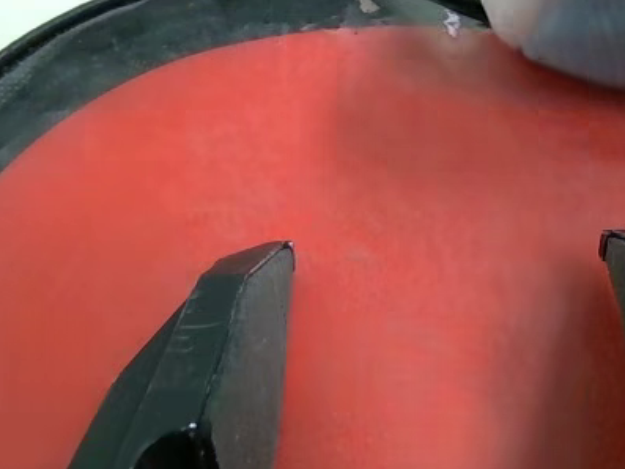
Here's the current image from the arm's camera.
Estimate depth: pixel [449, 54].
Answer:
Approximately 14.1 centimeters.
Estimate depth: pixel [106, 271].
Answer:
Approximately 11.9 centimeters.
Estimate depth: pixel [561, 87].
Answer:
Approximately 13.0 centimeters.
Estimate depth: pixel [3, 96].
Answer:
Approximately 14.3 centimeters.
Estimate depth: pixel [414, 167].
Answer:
Approximately 12.6 centimeters.
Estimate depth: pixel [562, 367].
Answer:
Approximately 10.1 centimeters.
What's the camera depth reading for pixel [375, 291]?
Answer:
Approximately 11.2 centimeters.
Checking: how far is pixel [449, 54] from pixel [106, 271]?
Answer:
Approximately 8.8 centimeters.
